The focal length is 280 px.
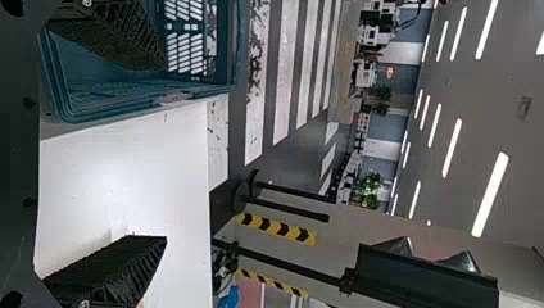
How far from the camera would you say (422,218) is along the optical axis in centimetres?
688.9

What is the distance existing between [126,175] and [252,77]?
7.148 feet

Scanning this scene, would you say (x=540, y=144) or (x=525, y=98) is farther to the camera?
(x=525, y=98)

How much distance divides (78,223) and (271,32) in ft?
8.802

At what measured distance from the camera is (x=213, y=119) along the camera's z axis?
207.2 centimetres

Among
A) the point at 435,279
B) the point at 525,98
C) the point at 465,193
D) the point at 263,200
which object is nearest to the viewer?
the point at 435,279

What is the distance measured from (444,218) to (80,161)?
6.180m

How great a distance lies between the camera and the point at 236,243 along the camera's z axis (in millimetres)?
2841

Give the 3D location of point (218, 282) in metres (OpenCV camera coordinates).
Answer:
(-0.491, 1.200, 2.549)

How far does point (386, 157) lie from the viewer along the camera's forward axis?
1430.6 cm

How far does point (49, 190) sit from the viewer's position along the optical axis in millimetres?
368

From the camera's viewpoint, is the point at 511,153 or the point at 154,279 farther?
the point at 511,153

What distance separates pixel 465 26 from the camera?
6511 millimetres

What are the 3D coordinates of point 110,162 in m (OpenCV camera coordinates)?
(-0.262, 0.016, 0.449)

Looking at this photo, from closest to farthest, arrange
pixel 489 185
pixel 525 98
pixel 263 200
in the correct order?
pixel 263 200
pixel 525 98
pixel 489 185

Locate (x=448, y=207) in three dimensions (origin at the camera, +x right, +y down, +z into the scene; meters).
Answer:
(3.317, 1.028, 5.196)

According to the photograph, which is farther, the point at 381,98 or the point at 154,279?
the point at 381,98

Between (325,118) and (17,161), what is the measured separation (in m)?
6.422

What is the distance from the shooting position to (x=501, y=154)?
11.446ft

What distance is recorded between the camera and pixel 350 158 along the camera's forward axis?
502.79 inches

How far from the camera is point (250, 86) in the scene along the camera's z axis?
8.369ft

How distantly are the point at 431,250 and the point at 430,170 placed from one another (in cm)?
557.3

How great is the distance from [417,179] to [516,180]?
18.866 ft
